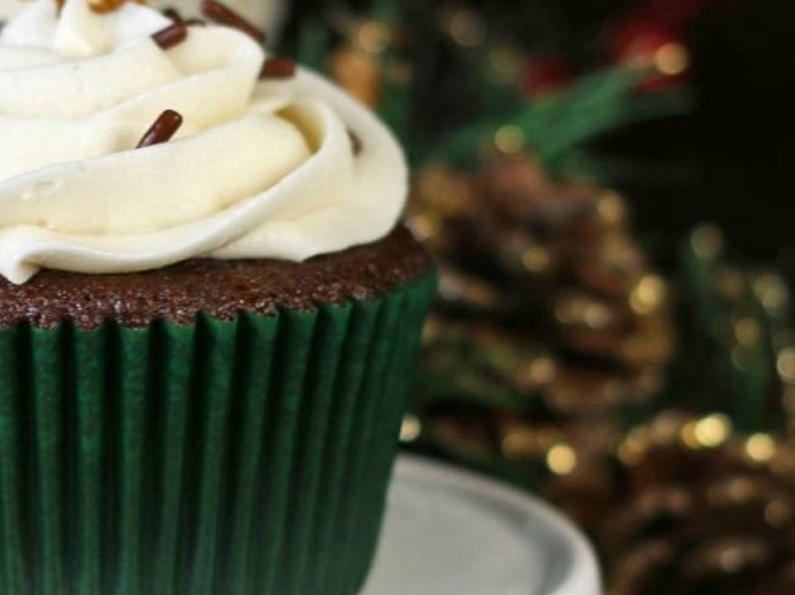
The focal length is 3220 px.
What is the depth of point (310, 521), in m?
0.339
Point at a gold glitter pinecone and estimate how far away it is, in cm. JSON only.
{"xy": [532, 318], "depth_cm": 40.4}
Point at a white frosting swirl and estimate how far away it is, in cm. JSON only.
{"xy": [87, 152], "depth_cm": 32.7}
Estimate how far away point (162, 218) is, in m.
0.327
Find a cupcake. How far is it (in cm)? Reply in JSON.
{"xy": [94, 315], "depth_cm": 32.0}
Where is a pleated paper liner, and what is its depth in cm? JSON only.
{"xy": [104, 466], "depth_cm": 32.8}
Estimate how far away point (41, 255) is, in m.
0.319
